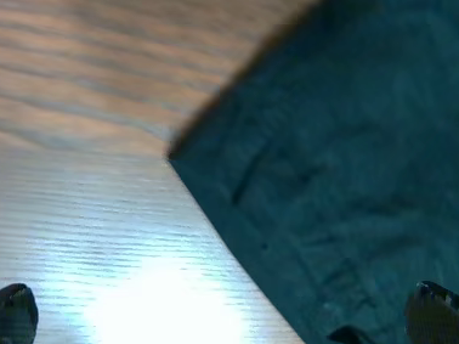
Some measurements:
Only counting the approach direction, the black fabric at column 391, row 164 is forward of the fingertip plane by 6.0 inches.
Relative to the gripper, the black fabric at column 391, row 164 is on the right.
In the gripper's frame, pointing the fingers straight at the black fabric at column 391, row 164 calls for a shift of 4.2 inches to the right and 1.4 inches down.
